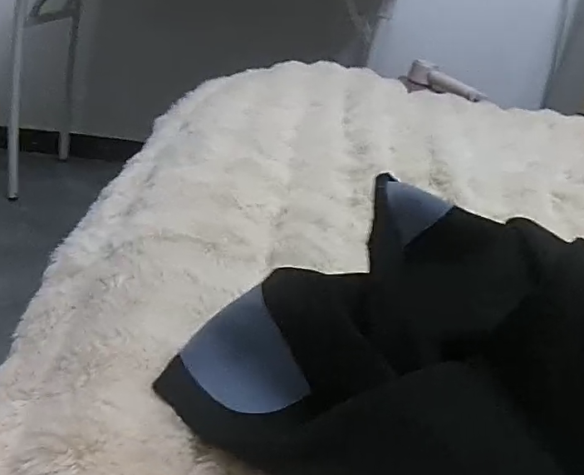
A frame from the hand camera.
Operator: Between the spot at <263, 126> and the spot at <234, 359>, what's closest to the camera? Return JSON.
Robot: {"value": "spot at <234, 359>"}
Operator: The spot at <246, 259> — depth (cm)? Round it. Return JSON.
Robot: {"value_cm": 42}
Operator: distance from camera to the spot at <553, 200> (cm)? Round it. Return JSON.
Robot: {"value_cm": 62}
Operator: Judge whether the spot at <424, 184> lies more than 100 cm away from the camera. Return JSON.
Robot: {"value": false}
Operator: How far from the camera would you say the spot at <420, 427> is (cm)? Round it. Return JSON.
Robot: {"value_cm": 24}
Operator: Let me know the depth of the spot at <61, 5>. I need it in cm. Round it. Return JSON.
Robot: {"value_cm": 192}
